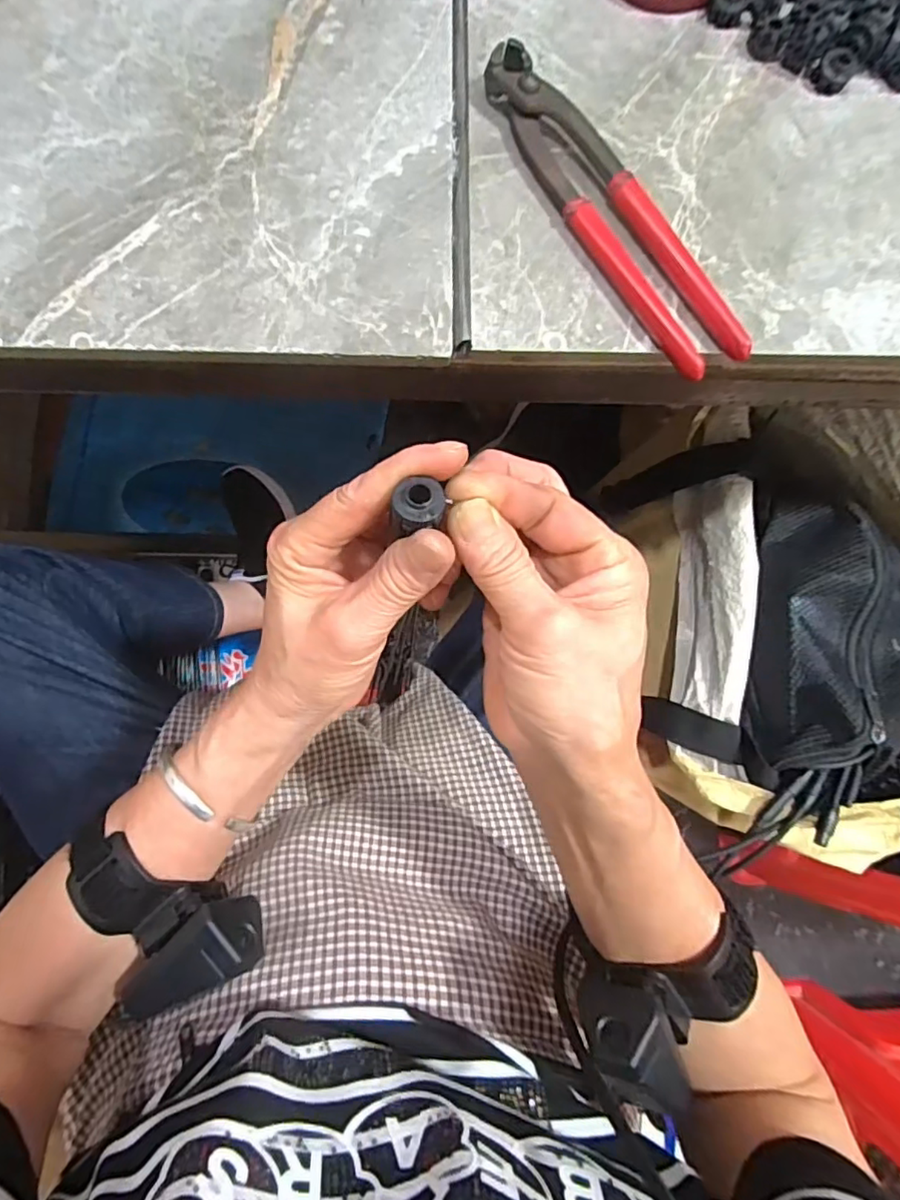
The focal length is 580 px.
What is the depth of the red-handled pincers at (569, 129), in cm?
29.8
